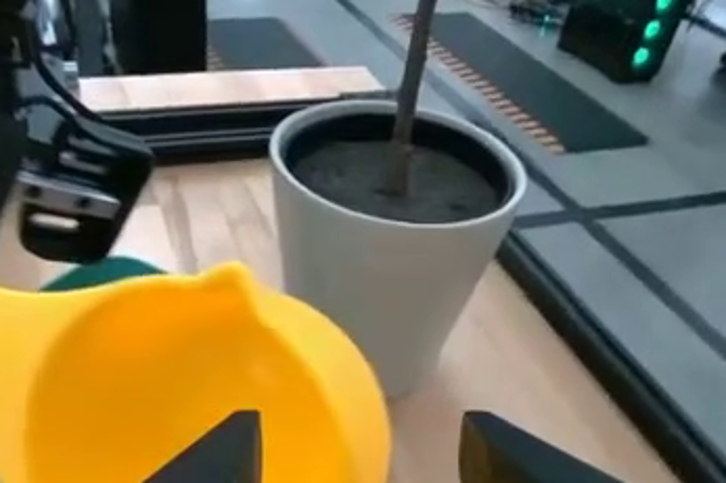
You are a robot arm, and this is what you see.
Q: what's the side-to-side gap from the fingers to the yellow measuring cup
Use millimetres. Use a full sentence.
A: Laterally, the yellow measuring cup lies away from the gripper tips by 59 mm left.
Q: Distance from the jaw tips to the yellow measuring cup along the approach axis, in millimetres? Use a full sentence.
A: The approach-axis offset between the TCP and the yellow measuring cup is 40 mm.
